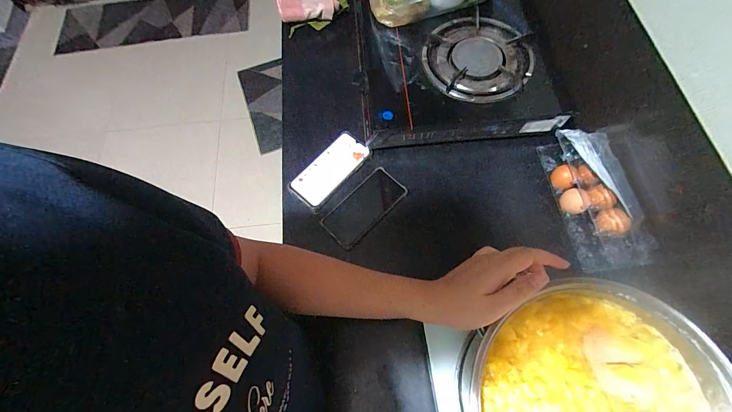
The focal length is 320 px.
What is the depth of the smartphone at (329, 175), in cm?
62.5
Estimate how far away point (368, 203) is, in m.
0.593
